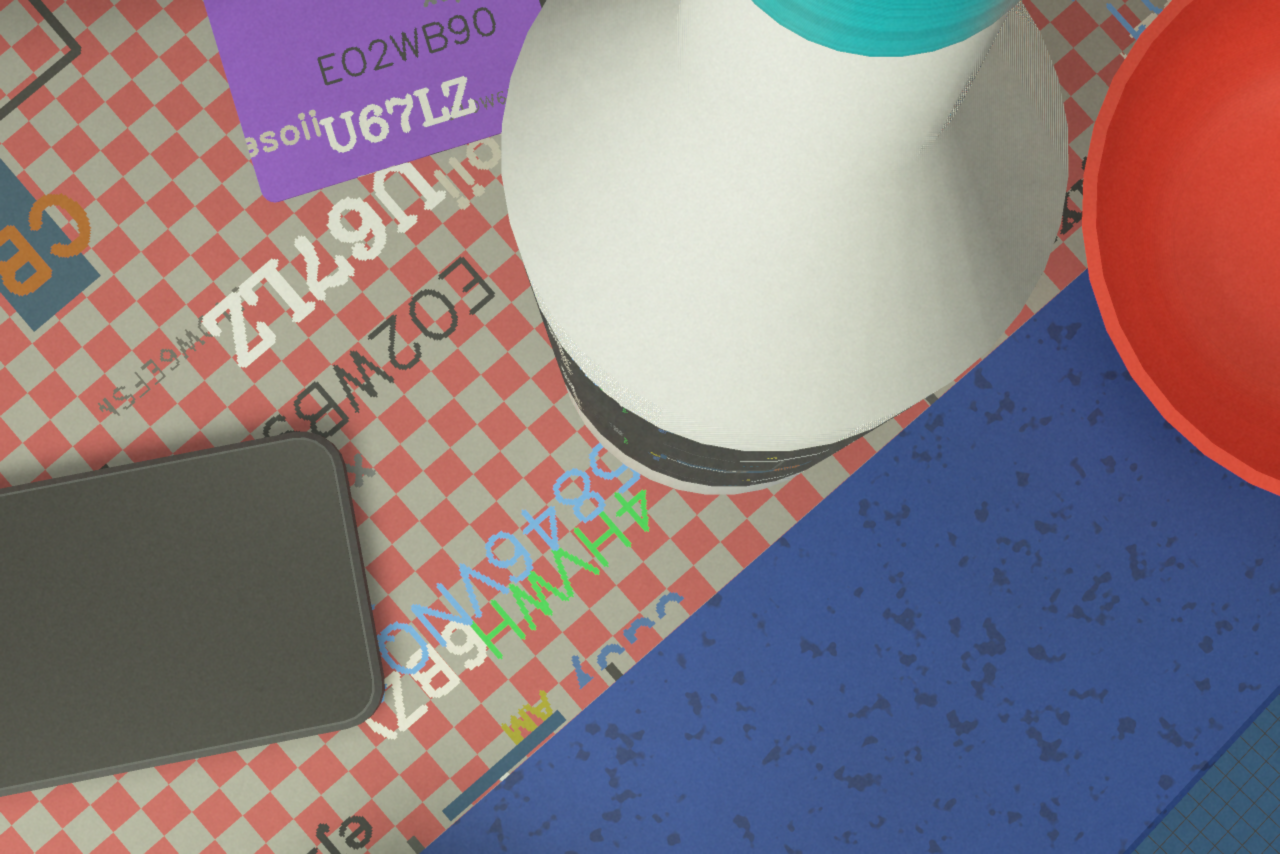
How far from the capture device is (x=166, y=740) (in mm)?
419

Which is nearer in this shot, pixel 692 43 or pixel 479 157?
pixel 692 43

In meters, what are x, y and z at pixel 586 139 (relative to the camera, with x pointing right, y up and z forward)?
(-0.006, 0.034, 0.223)

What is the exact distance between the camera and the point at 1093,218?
0.399 m

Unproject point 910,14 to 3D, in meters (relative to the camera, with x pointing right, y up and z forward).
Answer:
(0.020, 0.031, 0.140)

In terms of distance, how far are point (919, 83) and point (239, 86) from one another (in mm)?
304

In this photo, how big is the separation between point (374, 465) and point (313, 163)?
0.237ft

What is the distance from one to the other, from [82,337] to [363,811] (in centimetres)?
12.7

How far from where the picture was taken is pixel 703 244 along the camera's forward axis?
8.40 inches

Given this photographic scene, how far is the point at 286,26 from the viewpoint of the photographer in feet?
1.444

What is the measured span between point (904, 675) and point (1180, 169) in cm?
13.3

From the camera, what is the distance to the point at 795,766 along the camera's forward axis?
16.85 inches

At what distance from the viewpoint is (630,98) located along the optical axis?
21.0 cm

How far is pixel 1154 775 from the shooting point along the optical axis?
42.8cm

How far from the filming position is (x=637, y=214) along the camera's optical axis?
218 millimetres

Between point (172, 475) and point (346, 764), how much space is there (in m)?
0.077

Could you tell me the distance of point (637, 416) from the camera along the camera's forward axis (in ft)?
0.934

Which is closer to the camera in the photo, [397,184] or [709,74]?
[709,74]

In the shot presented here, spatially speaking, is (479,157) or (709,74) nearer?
(709,74)

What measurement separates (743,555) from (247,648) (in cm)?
11.4

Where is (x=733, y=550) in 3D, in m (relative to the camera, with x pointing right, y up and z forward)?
(0.022, -0.028, 0.432)
